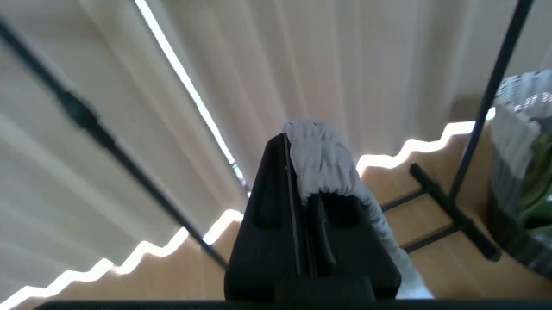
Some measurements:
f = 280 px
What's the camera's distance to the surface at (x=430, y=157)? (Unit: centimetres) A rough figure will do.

It's roughly 102 cm from the lens.

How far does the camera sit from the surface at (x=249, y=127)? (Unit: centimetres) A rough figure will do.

The camera is 76 cm from the surface at (x=249, y=127).

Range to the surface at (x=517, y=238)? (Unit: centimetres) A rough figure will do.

It's about 72 cm away.

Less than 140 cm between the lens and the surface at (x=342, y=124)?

yes

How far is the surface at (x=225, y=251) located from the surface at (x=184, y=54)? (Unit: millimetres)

~747 mm

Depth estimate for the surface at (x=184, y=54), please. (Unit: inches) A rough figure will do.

Looks like 23 in.

